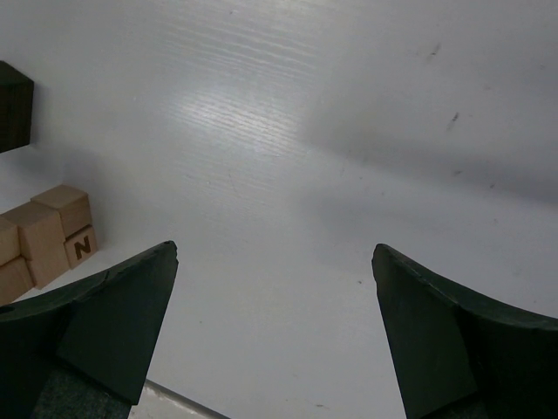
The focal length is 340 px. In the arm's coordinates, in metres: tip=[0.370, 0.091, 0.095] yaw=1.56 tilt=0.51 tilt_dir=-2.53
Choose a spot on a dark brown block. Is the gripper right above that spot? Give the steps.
Dark brown block: at (16, 86)
Where the gripper would land: (318, 182)
Offset right in the image ≈ -0.219 m
Offset up in the image ≈ 0.054 m
Image right, in the arm's axes = (cos(yaw), sin(yaw)) = (cos(1.56), sin(1.56)) = (0.011, 1.000)
Image up, in the arm's axes = (-sin(yaw), cos(yaw)) = (-1.000, 0.011)
Move = offset right × image right + offset up × image up = -0.219 × (0.011, 1.000) + 0.054 × (-1.000, 0.011) = (-0.056, -0.218) m
Target = tip + move = (0.370, 0.091) + (-0.056, -0.218) = (0.314, -0.127) m
Length of the move = √((-0.056)² + (-0.218)²) = 0.225 m
Lined up (within 0.02 m)? 0.225 ≥ 0.02, so no
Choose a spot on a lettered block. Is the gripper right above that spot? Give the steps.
Lettered block: at (80, 246)
Where the gripper would land: (318, 182)
Offset right in the image ≈ -0.207 m
Offset up in the image ≈ -0.080 m
Image right, in the arm's axes = (cos(yaw), sin(yaw)) = (cos(1.56), sin(1.56)) = (0.011, 1.000)
Image up, in the arm's axes = (-sin(yaw), cos(yaw)) = (-1.000, 0.011)
Move = offset right × image right + offset up × image up = -0.207 × (0.011, 1.000) + (-0.080) × (-1.000, 0.011) = (0.078, -0.208) m
Target = tip + move = (0.370, 0.091) + (0.078, -0.208) = (0.448, -0.117) m
Length of the move = √(0.078² + (-0.208)²) = 0.222 m
Lined up (within 0.02 m)? 0.222 ≥ 0.02, so no
